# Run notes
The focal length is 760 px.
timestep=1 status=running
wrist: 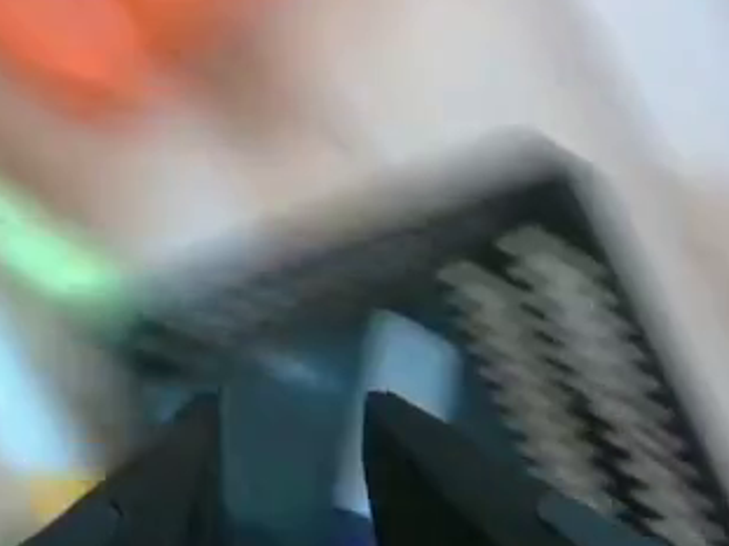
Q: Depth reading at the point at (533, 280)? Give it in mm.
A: 213 mm from the camera.
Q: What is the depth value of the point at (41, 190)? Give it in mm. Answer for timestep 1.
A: Somewhere near 187 mm.
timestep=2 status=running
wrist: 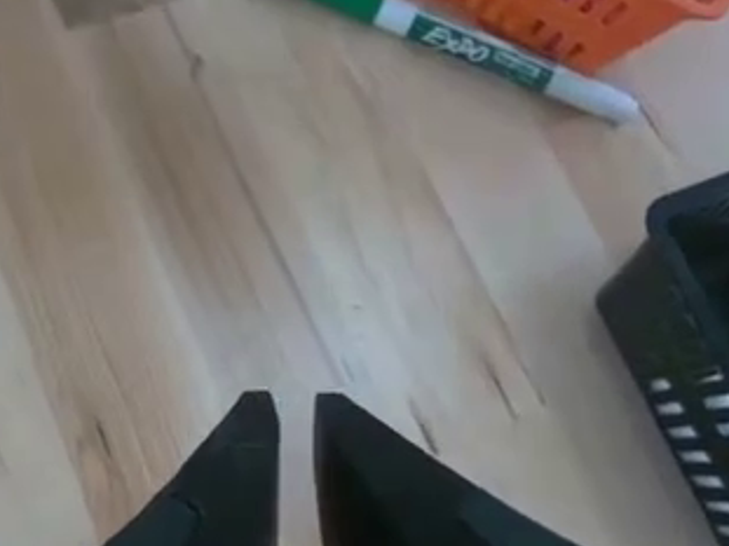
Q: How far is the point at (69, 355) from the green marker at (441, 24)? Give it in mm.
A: Best guess: 157 mm.
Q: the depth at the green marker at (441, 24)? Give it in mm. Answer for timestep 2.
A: 255 mm from the camera.
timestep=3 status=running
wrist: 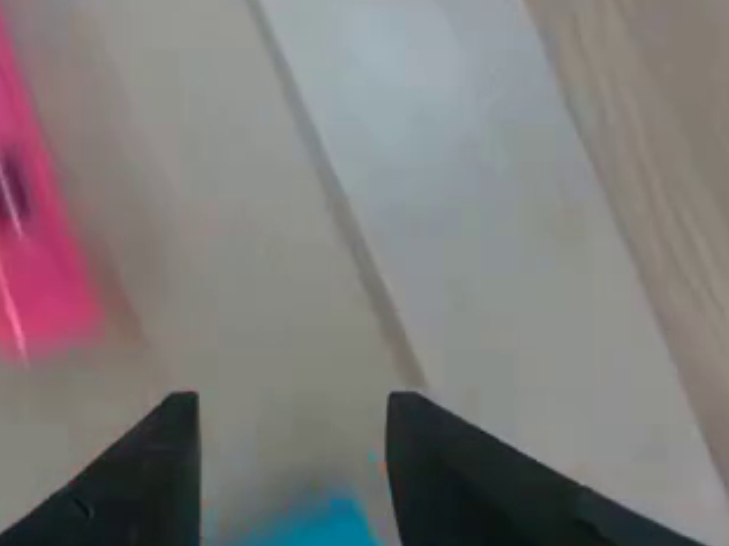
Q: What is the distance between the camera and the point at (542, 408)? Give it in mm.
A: That's 149 mm.
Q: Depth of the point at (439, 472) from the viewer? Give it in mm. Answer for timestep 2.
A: Approximately 81 mm.
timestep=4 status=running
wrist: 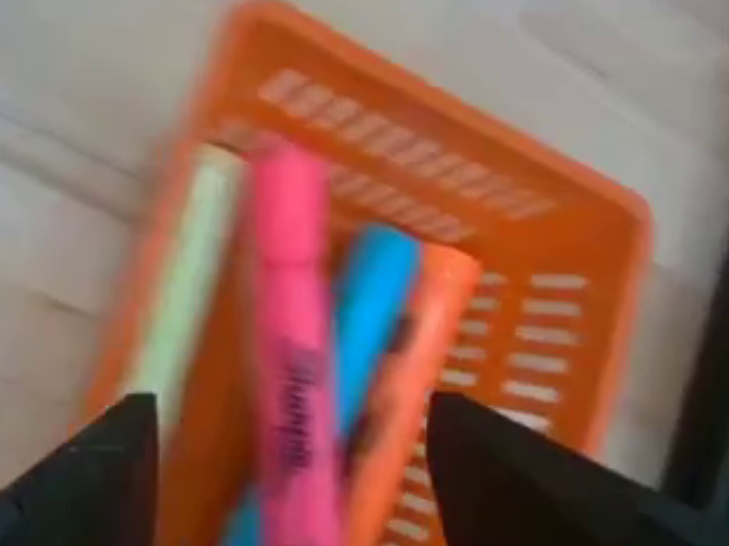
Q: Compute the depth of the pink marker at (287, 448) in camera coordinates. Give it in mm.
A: Its depth is about 171 mm.
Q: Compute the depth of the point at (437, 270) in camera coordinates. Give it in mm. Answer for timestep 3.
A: Approximately 144 mm.
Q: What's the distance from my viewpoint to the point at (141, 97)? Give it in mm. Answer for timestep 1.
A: Maybe 203 mm.
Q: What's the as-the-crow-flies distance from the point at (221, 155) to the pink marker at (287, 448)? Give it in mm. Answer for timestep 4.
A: Roughly 67 mm in a straight line.
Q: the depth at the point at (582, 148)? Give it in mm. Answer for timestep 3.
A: Its depth is about 148 mm.
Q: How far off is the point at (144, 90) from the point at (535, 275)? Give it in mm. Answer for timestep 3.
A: Straight line: 79 mm.
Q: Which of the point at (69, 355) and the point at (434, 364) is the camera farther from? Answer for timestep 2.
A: The point at (434, 364), by depth.
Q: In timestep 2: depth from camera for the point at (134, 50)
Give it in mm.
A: It's 231 mm away.
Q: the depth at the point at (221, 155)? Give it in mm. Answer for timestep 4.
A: 166 mm or so.
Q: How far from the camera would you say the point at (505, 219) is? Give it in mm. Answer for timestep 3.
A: Approximately 146 mm.
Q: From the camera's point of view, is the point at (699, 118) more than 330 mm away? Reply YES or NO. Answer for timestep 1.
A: NO.
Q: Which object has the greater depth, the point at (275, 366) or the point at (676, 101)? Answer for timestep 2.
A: It would be the point at (676, 101).
